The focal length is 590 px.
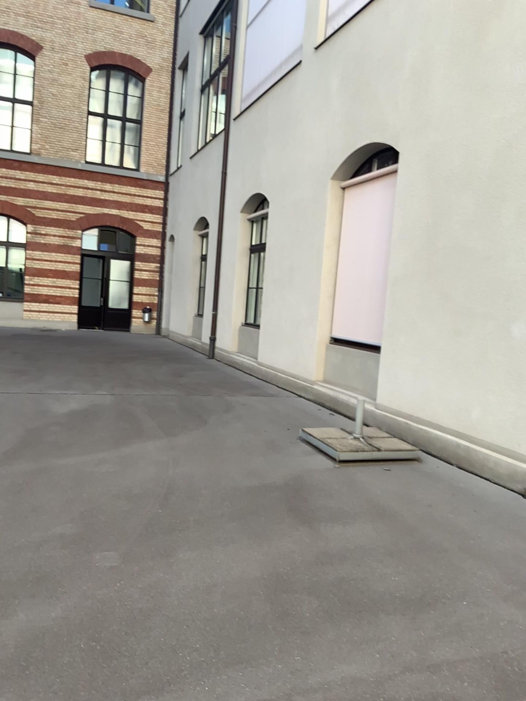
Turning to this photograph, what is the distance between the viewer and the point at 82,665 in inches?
87.8

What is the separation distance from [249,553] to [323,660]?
38.9 inches

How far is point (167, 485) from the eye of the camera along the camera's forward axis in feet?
14.2

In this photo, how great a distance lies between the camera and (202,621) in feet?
8.39

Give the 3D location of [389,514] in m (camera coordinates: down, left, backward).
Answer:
(1.14, -0.85, -4.02)

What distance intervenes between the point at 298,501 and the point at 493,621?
1.67 meters

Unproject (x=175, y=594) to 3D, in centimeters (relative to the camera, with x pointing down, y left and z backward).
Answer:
(116, 42, -277)

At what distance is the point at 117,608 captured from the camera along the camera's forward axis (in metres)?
2.63

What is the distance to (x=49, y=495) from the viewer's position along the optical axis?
397 centimetres

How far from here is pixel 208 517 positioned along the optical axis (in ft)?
12.3

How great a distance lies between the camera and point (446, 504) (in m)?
4.32

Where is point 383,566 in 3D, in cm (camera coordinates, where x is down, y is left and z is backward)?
(119, -65, -321)

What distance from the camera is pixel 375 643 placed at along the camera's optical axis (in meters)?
2.48

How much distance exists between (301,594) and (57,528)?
1533mm

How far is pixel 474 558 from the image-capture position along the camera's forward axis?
11.1ft
